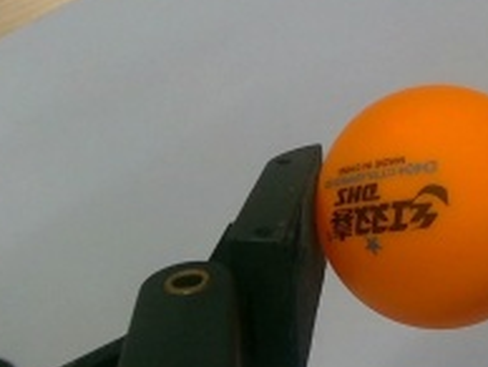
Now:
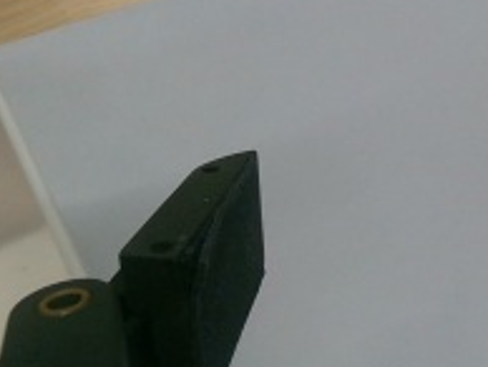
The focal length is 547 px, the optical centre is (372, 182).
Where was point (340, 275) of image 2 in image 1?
hidden
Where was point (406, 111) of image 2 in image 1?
[245, 136]
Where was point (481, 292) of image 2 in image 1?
[341, 324]
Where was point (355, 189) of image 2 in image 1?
[193, 236]
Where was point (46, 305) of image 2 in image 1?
on the gripper
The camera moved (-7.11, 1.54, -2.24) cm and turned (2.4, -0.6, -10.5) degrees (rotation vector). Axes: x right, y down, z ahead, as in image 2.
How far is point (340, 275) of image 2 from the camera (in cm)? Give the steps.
In image 1: hidden, so can't triangulate
Estimated depth ~ 23.8 cm
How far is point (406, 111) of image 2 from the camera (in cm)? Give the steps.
In image 1: (245, 136)
Lens distortion: small
Without the rotation = (245, 136) rotated by (-2.4, 0.6, 10.5) degrees = (260, 137)
Disparity in x = 260 - 406 = -146 px
Pixels from centre = 260 - 372 = -112 px
Depth = (focal length * move right - pixels from centre * move ahead) / disparity = (547 * (-7.11) - (-112) * (-2.24)) / (-146) = (-3889.17 - 250.88) / (-146) = -4140.05 / (-146) = 28.4 cm
